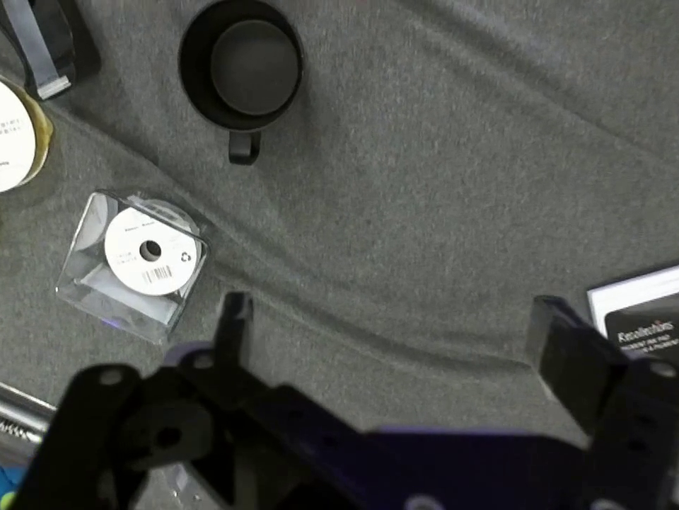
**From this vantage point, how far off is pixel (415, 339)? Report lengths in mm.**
511 millimetres

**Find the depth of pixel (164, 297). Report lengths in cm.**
46.6 centimetres

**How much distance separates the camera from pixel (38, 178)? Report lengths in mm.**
456 millimetres

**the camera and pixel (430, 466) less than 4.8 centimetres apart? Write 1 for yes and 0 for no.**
0

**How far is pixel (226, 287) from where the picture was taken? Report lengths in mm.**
489 millimetres

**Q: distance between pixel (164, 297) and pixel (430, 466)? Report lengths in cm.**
42.1 centimetres

